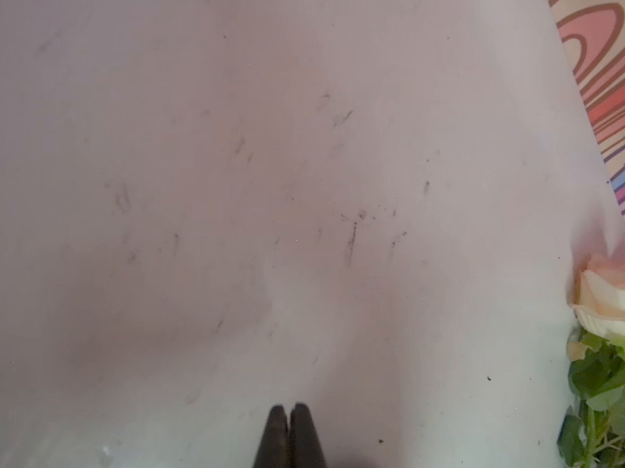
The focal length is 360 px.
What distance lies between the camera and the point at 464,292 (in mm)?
203

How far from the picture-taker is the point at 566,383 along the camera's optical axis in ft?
1.002

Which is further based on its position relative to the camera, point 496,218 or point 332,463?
point 496,218

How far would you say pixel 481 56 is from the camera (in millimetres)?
198

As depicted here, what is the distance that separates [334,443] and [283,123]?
121mm

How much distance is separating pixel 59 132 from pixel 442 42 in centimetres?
16.9

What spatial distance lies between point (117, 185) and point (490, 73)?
0.203 m

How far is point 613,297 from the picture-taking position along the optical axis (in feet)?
0.870

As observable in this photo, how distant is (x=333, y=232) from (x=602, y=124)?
0.336m

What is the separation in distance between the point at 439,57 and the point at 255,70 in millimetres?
104

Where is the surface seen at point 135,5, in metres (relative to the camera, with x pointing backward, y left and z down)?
(-0.091, 0.048, -0.058)

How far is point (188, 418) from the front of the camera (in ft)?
0.359

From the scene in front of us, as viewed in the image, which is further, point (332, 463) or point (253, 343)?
point (332, 463)

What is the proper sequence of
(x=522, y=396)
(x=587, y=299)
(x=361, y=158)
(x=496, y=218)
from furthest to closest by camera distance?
(x=587, y=299) > (x=522, y=396) > (x=496, y=218) > (x=361, y=158)

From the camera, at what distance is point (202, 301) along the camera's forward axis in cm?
10.9

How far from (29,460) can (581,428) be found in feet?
1.271

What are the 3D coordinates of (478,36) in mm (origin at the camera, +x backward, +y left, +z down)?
(-196, -88, -99)

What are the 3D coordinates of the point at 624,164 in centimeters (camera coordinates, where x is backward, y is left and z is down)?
(-37.0, -29.9, -6.3)

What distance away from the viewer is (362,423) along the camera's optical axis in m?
0.159

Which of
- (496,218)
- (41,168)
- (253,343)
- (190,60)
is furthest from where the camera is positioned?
(496,218)

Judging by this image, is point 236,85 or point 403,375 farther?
point 403,375

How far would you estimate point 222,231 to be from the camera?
0.112 m

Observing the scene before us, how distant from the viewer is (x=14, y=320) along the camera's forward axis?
0.080m
